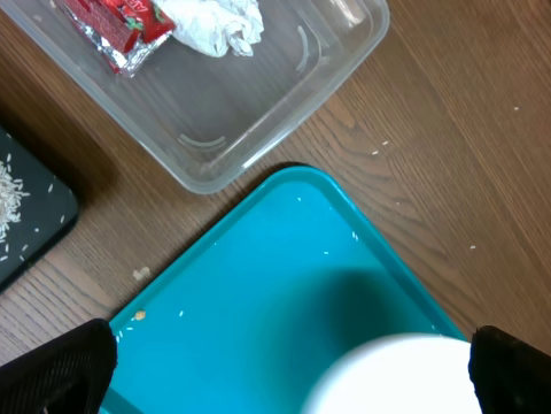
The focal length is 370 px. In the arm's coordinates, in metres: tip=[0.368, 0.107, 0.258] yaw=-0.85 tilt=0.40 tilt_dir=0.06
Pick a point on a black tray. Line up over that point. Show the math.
Black tray: at (48, 207)
Going straight down, the gripper lands at: (222, 206)
Gap right in the picture: about -0.139 m
Gap up in the picture: about 0.004 m
Picture right, in the arm's axes = (cos(yaw), sin(yaw)) = (cos(-0.85), sin(-0.85)) = (0.660, -0.751)
Picture up, in the arm's axes = (-sin(yaw), cos(yaw)) = (0.751, 0.660)
Move = gap right * picture right + gap up * picture up = -0.139 * (0.660, -0.751) + 0.004 * (0.751, 0.660) = (-0.089, 0.107) m
Goal = tip + move = (0.368, 0.107) + (-0.089, 0.107) = (0.279, 0.214) m
Length of the move = sqrt((-0.089)^2 + 0.107^2) = 0.139 m
Lined up to begin with (within 0.02 m)? 0.139 >= 0.02, so no
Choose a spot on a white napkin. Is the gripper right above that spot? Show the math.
White napkin: at (219, 23)
Going straight down, the gripper lands at: (222, 206)
Gap right in the picture: about -0.002 m
Gap up in the picture: about 0.144 m
Picture right, in the arm's axes = (cos(yaw), sin(yaw)) = (cos(-0.85), sin(-0.85)) = (0.660, -0.751)
Picture up, in the arm's axes = (-sin(yaw), cos(yaw)) = (0.751, 0.660)
Move = gap right * picture right + gap up * picture up = -0.002 * (0.660, -0.751) + 0.144 * (0.751, 0.660) = (0.107, 0.097) m
Goal = tip + move = (0.368, 0.107) + (0.107, 0.097) = (0.475, 0.204) m
Length of the move = sqrt(0.107^2 + 0.097^2) = 0.144 m
Lined up (within 0.02 m)? 0.144 >= 0.02, so no
